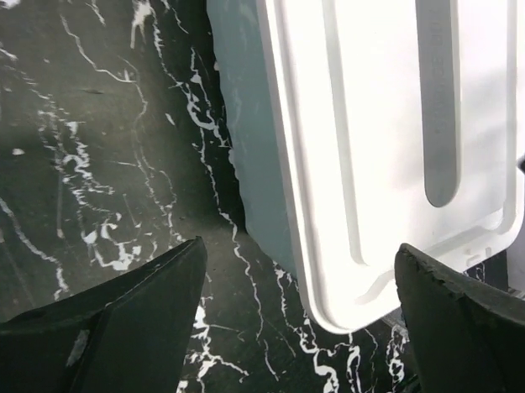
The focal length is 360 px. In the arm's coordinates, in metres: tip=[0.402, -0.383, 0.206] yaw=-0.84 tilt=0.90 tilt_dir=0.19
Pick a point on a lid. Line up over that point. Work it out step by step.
Lid: pixel (400, 107)
Where the gripper would land: (179, 200)
Error right in the image ≈ 0.083 m
Error up in the image ≈ 0.065 m
Image right, in the arm's axes = (cos(yaw), sin(yaw)) = (cos(-0.84), sin(-0.84)) = (0.667, -0.745)
Image up, in the arm's axes = (-sin(yaw), cos(yaw)) = (0.745, 0.667)
Move = error right × image right + error up × image up = 0.083 × (0.667, -0.745) + 0.065 × (0.745, 0.667) = (0.104, -0.018) m
New position = tip + move = (0.402, -0.383) + (0.104, -0.018) = (0.506, -0.401) m
Distance to move = √(0.104² + (-0.018)²) = 0.106 m
Lined up to begin with (within 0.02 m)? 0.106 ≥ 0.02, so no
